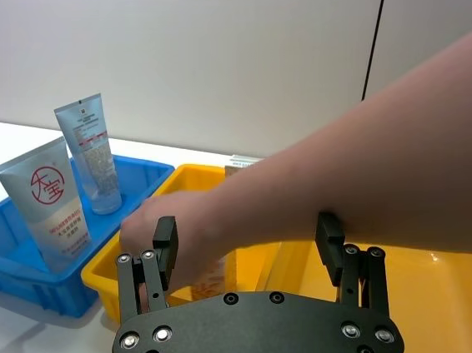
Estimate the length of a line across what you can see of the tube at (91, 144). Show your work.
Physical size: about 14.7 cm
Edges: (76, 102), (115, 209)
Size in the image = sqrt((115 - 76)^2 + (209 - 102)^2) = 114 px
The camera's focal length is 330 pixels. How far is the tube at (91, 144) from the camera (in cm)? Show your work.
Distance = focal length * physical size / size in the image = 330 * 14.7 / 114 = 42.6 cm
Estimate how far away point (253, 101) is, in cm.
52.0
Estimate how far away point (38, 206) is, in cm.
29.5
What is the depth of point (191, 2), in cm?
47.0
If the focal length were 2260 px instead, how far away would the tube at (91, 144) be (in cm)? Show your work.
Distance = focal length * physical size / size in the image = 2260 * 14.7 / 114 = 291.4 cm
